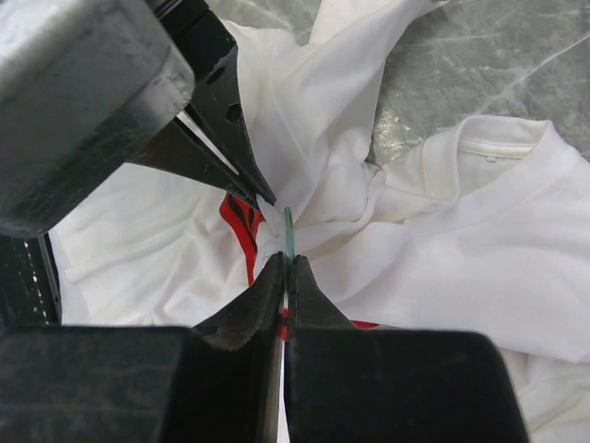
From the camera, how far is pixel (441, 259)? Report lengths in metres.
0.255 metres from the camera.
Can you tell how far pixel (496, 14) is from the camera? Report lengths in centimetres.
Close to 26.8 centimetres.
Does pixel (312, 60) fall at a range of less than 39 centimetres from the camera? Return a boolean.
true
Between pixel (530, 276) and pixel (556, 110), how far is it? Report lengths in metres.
Just about 0.121 metres.
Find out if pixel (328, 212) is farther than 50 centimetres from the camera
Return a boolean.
false
